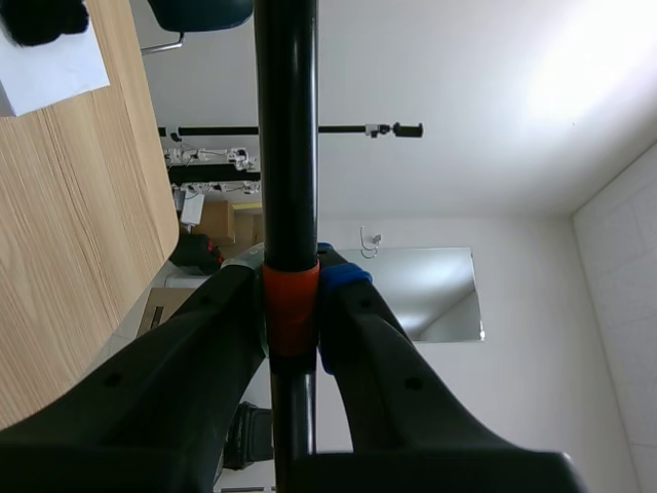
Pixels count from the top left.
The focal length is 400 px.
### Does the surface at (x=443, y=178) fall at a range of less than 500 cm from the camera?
Yes.

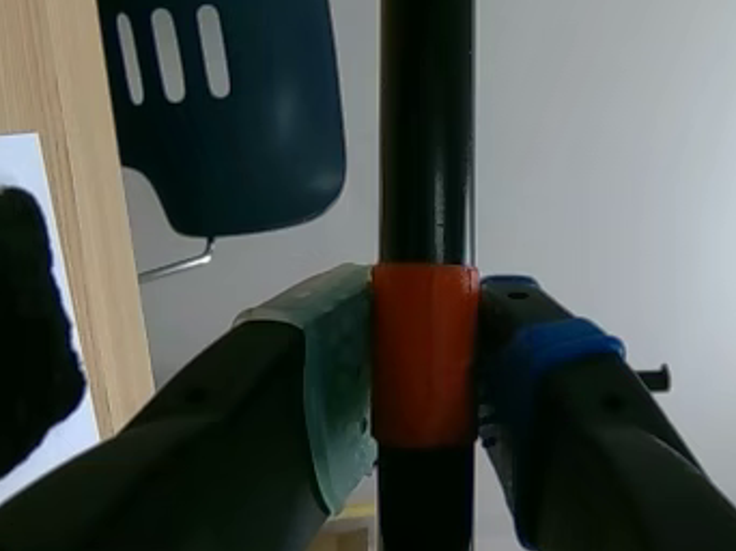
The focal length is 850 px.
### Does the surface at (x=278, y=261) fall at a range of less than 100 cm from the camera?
No.

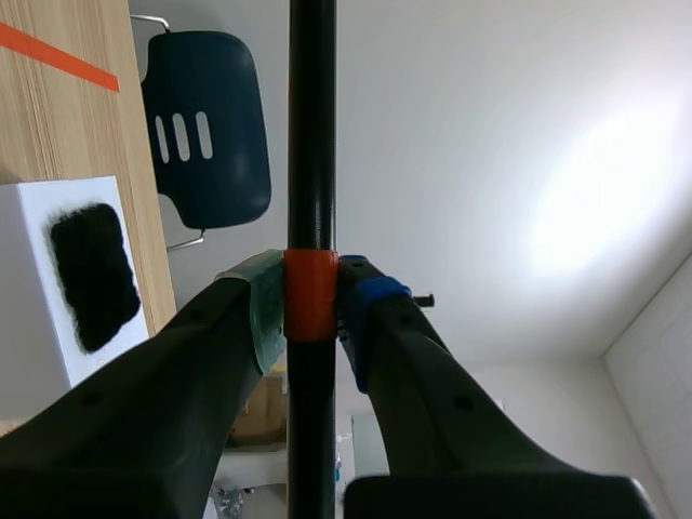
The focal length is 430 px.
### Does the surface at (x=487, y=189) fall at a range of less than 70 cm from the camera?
No.

